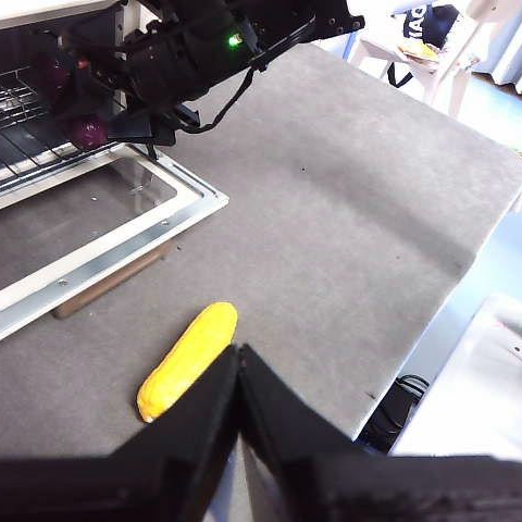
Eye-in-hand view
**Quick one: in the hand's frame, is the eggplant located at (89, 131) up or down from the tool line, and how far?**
up by 1.9 cm

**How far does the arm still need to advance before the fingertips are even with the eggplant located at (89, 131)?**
~41.3 cm

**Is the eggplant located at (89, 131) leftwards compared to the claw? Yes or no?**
yes

